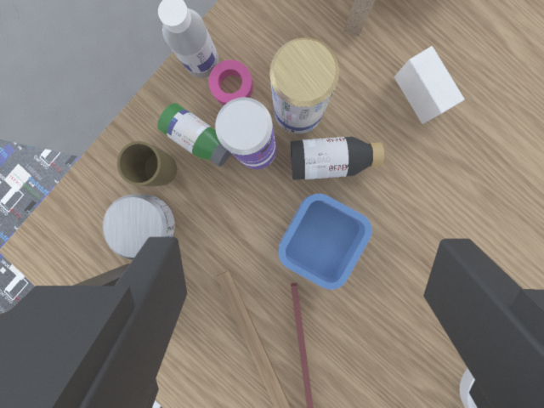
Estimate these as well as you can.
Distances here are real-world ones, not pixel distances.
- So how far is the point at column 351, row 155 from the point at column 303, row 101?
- 10 cm.
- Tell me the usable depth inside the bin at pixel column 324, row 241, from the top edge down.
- 3 cm.
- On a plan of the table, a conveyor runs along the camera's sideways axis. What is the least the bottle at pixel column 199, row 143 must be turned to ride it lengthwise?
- 35°.
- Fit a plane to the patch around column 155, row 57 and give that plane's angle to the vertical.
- 0°.
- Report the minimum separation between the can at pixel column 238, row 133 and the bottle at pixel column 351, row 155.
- 2 cm.
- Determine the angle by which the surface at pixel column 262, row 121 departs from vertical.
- 89°.
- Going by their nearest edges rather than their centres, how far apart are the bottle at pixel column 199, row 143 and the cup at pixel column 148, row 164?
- 2 cm.
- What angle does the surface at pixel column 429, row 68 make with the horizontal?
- 0°.
